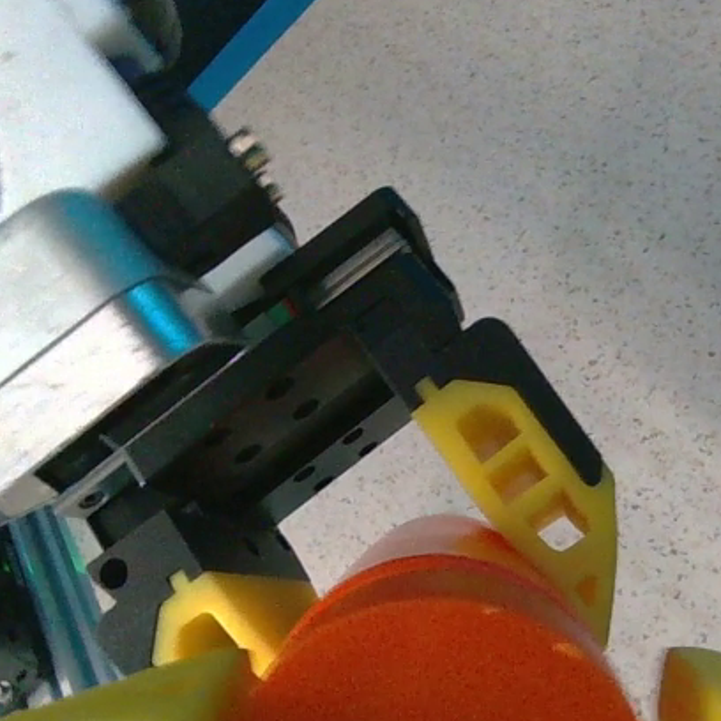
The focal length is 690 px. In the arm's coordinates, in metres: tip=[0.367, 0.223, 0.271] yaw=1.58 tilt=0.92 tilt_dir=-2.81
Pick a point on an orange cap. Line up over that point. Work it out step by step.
Orange cap: pixel (446, 720)
Where the gripper would land: (458, 682)
Error right in the picture ~ 0.007 m
Error up in the picture ~ -0.005 m
Picture right, in the arm's axes = (cos(yaw), sin(yaw)) = (cos(1.58), sin(1.58)) = (-0.009, 1.000)
Picture up, in the arm's axes = (-sin(yaw), cos(yaw)) = (-1.000, -0.009)
Move = error right * picture right + error up * picture up = 0.007 * (-0.009, 1.000) + (-0.005) * (-1.000, -0.009) = (0.005, 0.007) m
Goal = tip + move = (0.367, 0.223) + (0.005, 0.007) = (0.372, 0.230) m
Distance to move = sqrt(0.005**2 + 0.007**2) = 0.009 m
Lined up already (within 0.02 m)? 0.009 < 0.02, so yes
